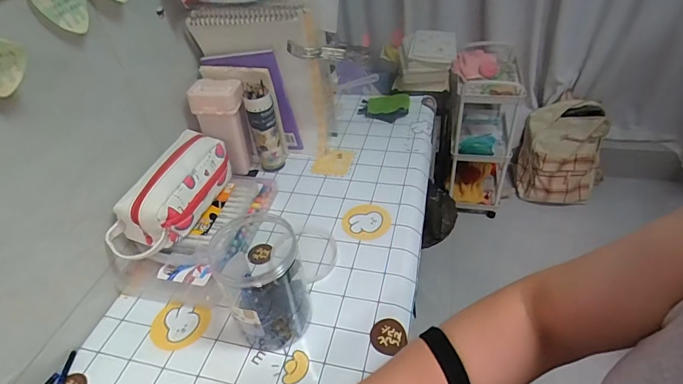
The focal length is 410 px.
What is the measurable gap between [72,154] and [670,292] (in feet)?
2.022

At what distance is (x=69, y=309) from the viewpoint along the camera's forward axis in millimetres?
542

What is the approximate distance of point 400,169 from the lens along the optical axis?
79.3 cm

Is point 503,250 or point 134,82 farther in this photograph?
point 503,250

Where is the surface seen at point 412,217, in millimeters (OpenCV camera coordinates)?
(122, 44, 700)

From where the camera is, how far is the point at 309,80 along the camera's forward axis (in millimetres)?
748

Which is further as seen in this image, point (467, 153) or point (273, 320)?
point (467, 153)

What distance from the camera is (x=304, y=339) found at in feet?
1.775

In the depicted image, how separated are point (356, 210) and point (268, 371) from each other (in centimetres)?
30.2

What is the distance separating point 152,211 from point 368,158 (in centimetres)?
42.5

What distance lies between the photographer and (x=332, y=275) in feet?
1.988

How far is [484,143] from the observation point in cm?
157.3

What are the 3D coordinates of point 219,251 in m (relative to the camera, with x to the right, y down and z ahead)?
(-0.184, 0.089, 0.616)

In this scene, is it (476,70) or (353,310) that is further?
(476,70)

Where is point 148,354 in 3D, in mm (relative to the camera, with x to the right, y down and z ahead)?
(-251, 211, 530)

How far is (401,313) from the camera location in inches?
21.93

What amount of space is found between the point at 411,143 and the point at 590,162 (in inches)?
48.39

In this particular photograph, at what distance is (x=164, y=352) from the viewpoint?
53.0 cm

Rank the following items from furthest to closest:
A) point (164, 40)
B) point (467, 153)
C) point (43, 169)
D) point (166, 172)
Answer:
point (467, 153) > point (164, 40) > point (166, 172) > point (43, 169)

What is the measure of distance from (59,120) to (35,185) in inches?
3.18

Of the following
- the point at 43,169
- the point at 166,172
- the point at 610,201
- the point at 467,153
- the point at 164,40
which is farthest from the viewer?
the point at 610,201

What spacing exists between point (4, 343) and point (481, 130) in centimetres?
167.9

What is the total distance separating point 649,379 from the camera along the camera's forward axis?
261 mm
